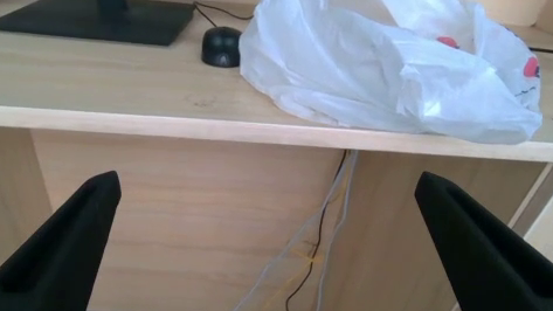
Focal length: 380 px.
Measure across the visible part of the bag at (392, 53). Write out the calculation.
Actual size ≈ 29.2 cm
Edges: (241, 36), (541, 71)
Size in pixels = √((541 − 241)² + (71 − 36)²) = 302 px
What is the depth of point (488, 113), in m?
0.238
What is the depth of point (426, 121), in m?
0.258
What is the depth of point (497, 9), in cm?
70.5
